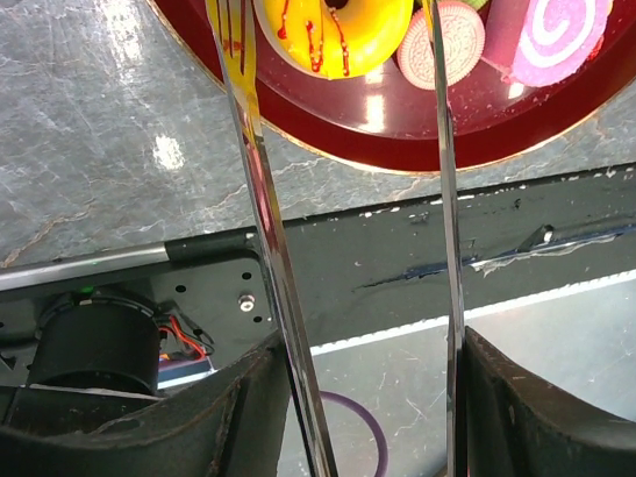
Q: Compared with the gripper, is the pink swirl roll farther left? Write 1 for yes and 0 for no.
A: 0
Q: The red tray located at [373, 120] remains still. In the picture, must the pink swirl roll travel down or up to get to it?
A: Down.
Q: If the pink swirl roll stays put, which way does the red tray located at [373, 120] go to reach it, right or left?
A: Right.
